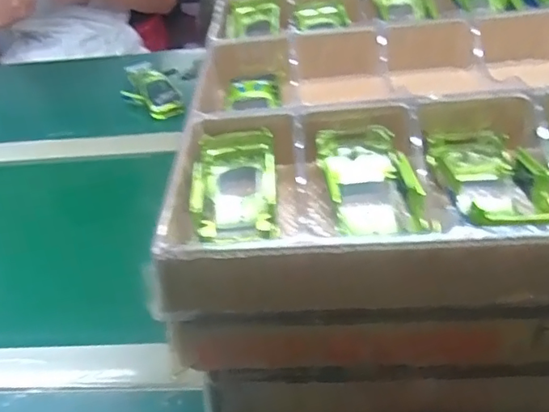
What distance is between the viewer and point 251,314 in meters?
0.31

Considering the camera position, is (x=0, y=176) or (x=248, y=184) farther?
(x=0, y=176)

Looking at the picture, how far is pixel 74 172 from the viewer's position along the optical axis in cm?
104.5

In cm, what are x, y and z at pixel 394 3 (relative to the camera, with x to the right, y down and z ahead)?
(13.2, -22.4, 60.8)

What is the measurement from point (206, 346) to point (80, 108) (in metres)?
0.90

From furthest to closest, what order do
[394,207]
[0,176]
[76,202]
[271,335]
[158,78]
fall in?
1. [76,202]
2. [0,176]
3. [158,78]
4. [394,207]
5. [271,335]

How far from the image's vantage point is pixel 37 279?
101.9 cm

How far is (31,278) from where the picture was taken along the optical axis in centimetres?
100.7

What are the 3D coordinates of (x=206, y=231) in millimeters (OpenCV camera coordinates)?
(-44, 16, 337)

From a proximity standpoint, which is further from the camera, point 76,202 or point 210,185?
point 76,202

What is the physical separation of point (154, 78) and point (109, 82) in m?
0.36

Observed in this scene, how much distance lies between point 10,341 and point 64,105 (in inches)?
19.63

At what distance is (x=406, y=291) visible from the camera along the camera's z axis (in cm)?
31.8

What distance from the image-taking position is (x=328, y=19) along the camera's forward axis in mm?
616

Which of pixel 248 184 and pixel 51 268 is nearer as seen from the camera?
pixel 248 184

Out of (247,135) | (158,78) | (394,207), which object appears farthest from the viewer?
(158,78)

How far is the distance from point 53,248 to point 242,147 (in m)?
0.78

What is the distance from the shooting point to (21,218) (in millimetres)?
987

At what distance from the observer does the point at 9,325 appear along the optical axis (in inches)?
37.84

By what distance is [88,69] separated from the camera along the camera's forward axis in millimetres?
1070

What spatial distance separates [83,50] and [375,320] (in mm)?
1061

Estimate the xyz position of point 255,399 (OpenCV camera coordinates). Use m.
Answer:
(-0.012, 0.125, 0.337)

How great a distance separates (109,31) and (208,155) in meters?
0.93
